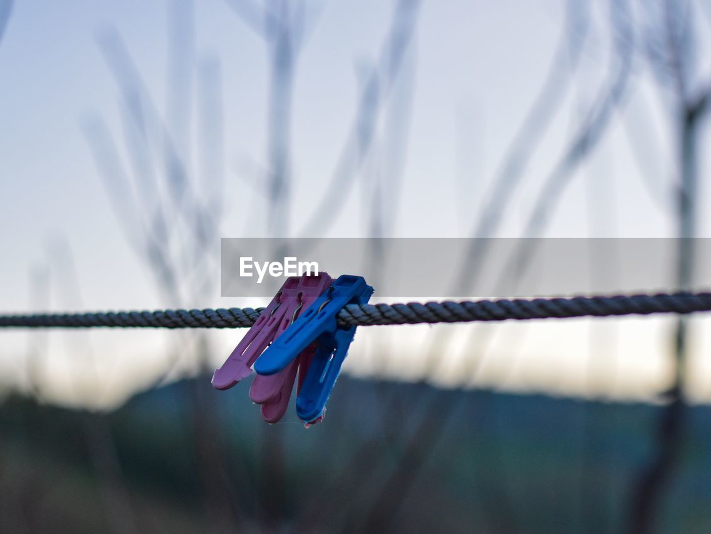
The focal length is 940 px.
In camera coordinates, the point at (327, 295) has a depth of 46.4 centimeters.
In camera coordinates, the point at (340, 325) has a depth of 45.5 centimeters.
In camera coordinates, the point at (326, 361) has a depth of 45.2 centimeters.
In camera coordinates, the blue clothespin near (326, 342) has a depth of 45.3 centimeters.
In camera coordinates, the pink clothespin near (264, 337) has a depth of 44.7 centimeters.
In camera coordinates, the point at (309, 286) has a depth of 46.5 centimeters.
